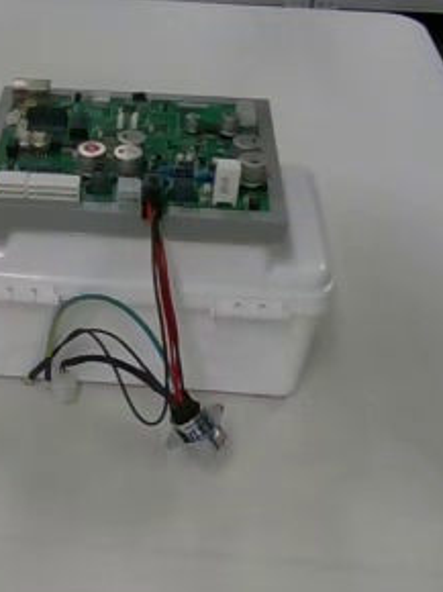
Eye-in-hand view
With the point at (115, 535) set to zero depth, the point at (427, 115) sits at 500 mm.
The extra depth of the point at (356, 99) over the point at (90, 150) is 470 mm.
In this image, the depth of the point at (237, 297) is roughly 505 mm.
